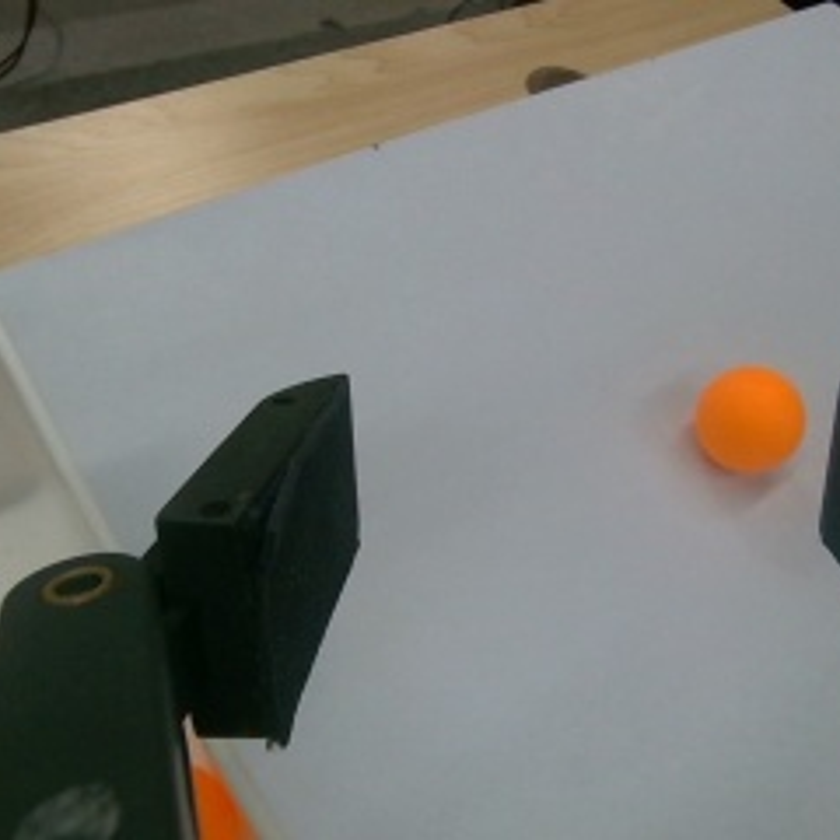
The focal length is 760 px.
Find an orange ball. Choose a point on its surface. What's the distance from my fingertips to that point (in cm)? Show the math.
Where the fingertips would meet: pixel (583, 463), depth ≈ 11.2 cm
Orange ball: pixel (747, 411), depth ≈ 27.3 cm
Forward = object depth - fingertip depth = 27.3 - 11.2 = 16.1 cm
Right of the fingertips ≈ 7.4 cm
Down from the fingertips ≈ -0.9 cm
Total distance = √(forward² + right² + down²) = √(16.1² + 7.4² + (-0.9)²) = 17.7 cm
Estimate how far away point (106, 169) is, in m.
0.350
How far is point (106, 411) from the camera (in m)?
0.261
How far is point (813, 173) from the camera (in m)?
0.424
